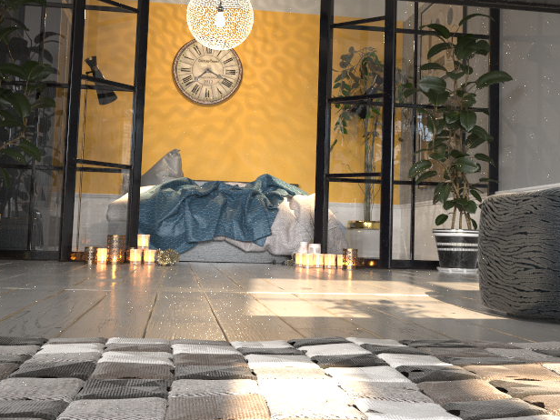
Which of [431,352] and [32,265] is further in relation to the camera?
[32,265]

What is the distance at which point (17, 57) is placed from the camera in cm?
561

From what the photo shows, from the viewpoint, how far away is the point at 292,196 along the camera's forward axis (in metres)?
6.78

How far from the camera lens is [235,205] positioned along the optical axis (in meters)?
6.37

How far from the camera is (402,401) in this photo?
0.93 metres

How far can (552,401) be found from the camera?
2.94ft

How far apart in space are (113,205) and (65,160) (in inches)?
19.3

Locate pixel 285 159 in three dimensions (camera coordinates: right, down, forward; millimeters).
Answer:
(65, -537, 8522)

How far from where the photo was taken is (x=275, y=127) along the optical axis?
27.9 ft

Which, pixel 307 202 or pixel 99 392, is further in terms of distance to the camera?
pixel 307 202

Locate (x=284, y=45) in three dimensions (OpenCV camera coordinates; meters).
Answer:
(0.04, -1.76, 8.55)

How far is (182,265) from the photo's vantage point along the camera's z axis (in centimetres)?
544

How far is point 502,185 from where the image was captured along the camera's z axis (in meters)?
5.96

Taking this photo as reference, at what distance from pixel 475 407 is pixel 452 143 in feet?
17.3

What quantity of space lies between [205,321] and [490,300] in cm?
82

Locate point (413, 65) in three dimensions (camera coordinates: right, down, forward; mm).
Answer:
(1005, -1086, 5980)

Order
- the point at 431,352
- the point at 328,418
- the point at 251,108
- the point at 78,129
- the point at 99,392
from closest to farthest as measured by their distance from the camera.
the point at 328,418, the point at 99,392, the point at 431,352, the point at 78,129, the point at 251,108

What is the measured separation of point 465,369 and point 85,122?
14.8 ft

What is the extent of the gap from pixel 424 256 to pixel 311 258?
0.95 meters

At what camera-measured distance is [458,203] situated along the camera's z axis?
5.40m

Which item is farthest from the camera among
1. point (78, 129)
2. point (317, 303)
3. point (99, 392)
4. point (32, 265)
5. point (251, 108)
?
point (251, 108)

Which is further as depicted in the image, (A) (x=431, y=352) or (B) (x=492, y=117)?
(B) (x=492, y=117)

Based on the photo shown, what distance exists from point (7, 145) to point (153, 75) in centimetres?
299
